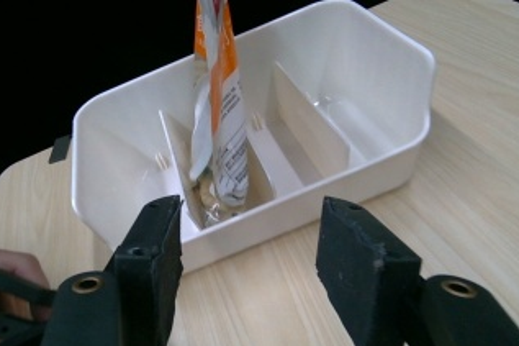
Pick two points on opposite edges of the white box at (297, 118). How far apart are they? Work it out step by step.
True size ≈ 22.9 cm
Edge pixels: (76, 209), (435, 62)
Size in the image = √((435 - 76)² + (209 - 62)²) = 388 px
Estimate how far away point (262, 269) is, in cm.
25.3
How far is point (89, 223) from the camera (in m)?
0.217
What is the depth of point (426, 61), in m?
0.208
